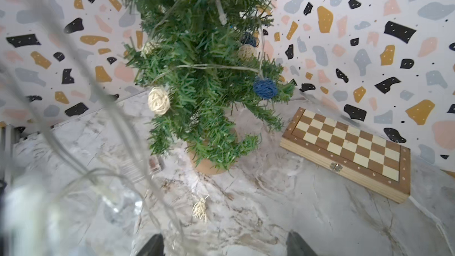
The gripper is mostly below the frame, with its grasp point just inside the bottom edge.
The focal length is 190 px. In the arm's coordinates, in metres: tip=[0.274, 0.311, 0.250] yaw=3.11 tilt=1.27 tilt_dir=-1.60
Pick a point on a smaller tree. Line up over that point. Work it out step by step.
Smaller tree: at (202, 65)
Where the gripper would land: below the image
Gap right in the image ≈ -0.028 m
Gap up in the image ≈ 0.165 m
Image right, in the arm's axes = (cos(yaw), sin(yaw)) = (cos(3.11), sin(3.11)) = (-1.000, 0.032)
Image up, in the arm's axes = (-sin(yaw), cos(yaw)) = (-0.032, -1.000)
Move = gap right × image right + gap up × image up = -0.028 × (-1.000, 0.032) + 0.165 × (-0.032, -1.000) = (0.023, -0.166) m
Target = tip + move = (0.274, 0.311) + (0.023, -0.166) = (0.297, 0.145) m
Distance to move = √(0.023² + (-0.166)²) = 0.168 m
Lined up before moving (within 0.02 m)? 0.168 ≥ 0.02, so no
